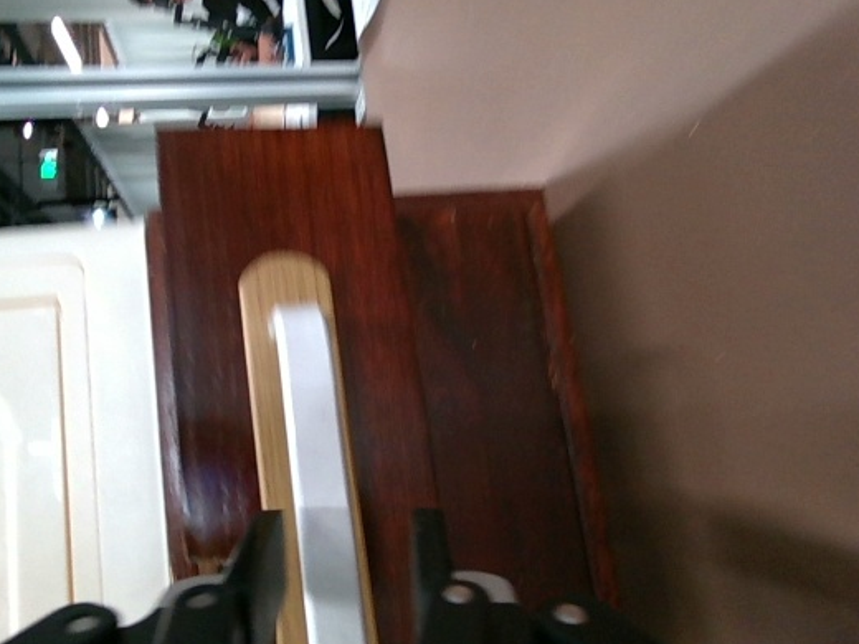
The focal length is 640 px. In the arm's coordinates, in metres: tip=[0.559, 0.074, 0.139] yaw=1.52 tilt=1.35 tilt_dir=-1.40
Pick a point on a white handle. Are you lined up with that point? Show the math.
White handle: at (314, 446)
Going straight down, the gripper lands at: (789, 435)
Gap right in the picture: about -0.016 m
Gap up in the picture: about 0.010 m
Picture right, in the arm's axes = (cos(yaw), sin(yaw)) = (cos(1.52), sin(1.52)) = (0.051, 0.999)
Picture up, in the arm's axes = (-sin(yaw), cos(yaw)) = (-0.999, 0.051)
Move = gap right * picture right + gap up * picture up = -0.016 * (0.051, 0.999) + 0.010 * (-0.999, 0.051) = (-0.011, -0.015) m
New position = tip + move = (0.559, 0.074) + (-0.011, -0.015) = (0.548, 0.059) m
Distance to move = sqrt((-0.011)^2 + (-0.015)^2) = 0.019 m
Lined up (within 0.02 m)? 0.019 < 0.02, so yes
